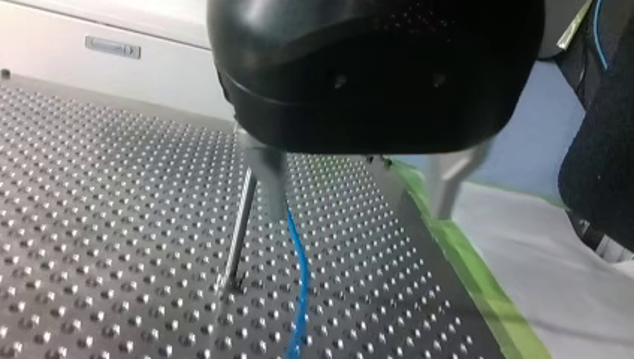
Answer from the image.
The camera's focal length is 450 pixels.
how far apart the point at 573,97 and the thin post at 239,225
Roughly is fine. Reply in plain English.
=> Straight-line distance, the point at 573,97 to the thin post at 239,225: 40 inches.
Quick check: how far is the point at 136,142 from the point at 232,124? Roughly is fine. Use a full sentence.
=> The real-world distance between the point at 136,142 and the point at 232,124 is approximately 7 inches.
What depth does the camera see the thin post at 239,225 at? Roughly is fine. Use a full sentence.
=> In camera coordinates, the thin post at 239,225 has a depth of 12 inches.
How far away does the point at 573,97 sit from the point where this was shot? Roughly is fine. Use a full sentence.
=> The z-distance from the camera to the point at 573,97 is 41 inches.
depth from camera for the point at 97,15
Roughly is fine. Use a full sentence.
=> Relative to the camera, the point at 97,15 sits at a depth of 40 inches.
